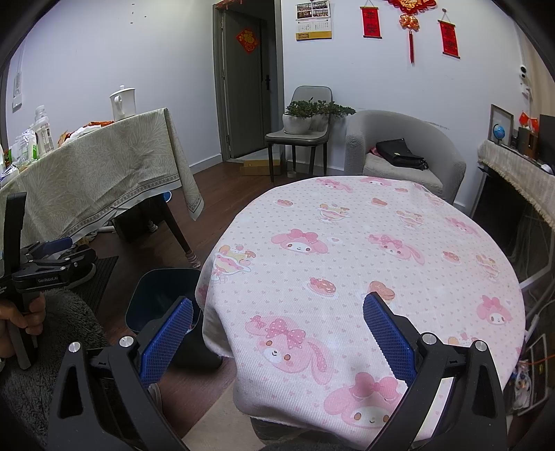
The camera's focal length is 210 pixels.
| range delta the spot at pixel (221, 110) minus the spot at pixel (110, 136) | 167.3 cm |
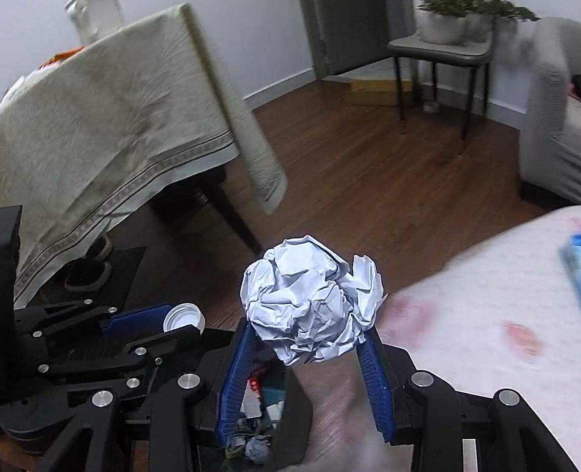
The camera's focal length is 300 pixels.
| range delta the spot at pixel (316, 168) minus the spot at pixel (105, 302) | 25.6 cm |
